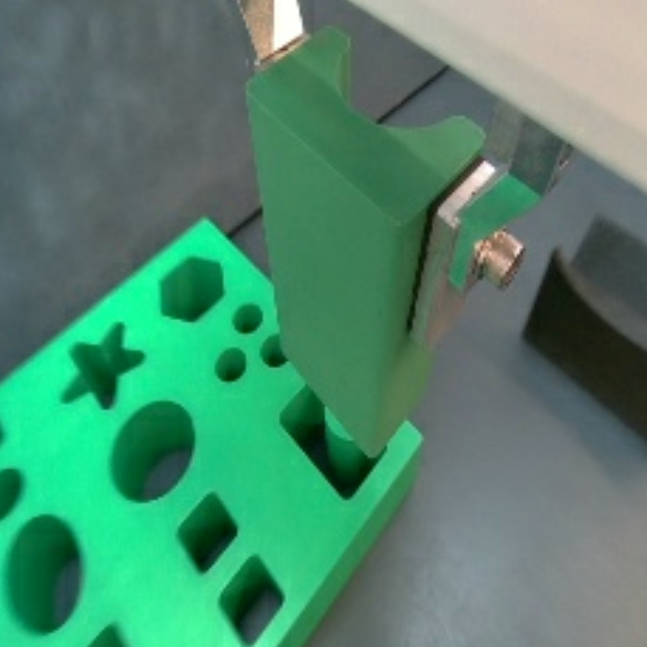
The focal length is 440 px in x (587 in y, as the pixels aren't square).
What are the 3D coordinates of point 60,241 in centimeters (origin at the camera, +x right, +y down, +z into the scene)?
(-21.7, -5.1, 36.5)

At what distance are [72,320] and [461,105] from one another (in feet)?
1.484

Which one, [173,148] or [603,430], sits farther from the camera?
[173,148]

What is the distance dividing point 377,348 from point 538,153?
6.1cm

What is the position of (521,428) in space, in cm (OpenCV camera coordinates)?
(14.6, 5.8, 32.4)

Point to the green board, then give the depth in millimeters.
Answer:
(173,411), 297 millimeters

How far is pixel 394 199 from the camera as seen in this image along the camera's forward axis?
0.107m

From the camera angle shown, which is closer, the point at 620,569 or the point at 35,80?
the point at 620,569

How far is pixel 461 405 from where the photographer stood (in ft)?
1.101

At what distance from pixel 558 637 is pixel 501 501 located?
0.218 ft

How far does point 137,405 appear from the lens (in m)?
0.291

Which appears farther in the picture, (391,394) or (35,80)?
(35,80)

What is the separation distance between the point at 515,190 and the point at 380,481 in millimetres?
180

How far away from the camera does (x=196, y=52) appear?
1.353ft

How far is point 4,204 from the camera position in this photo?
0.343m

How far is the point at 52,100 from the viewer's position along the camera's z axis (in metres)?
0.357

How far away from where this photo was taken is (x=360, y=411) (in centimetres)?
16.7

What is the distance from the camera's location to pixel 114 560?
0.242 meters
